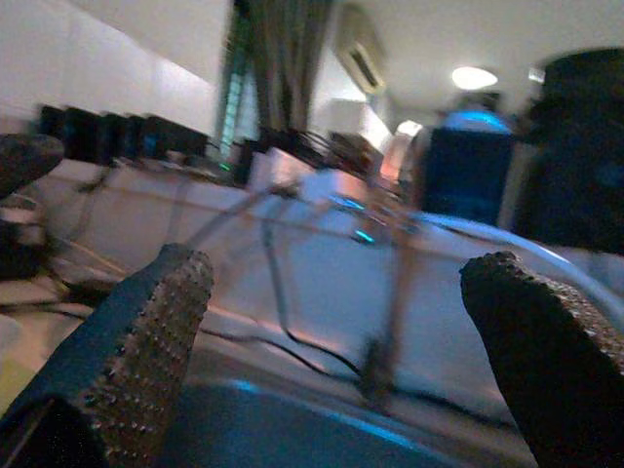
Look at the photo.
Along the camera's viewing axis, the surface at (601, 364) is 6.1 cm out.
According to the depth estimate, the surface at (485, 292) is 9.1 cm from the camera.
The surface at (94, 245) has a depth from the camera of 73.1 cm.
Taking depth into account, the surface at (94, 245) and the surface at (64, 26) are 57.3 cm apart.
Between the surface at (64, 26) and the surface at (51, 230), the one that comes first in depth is the surface at (51, 230).
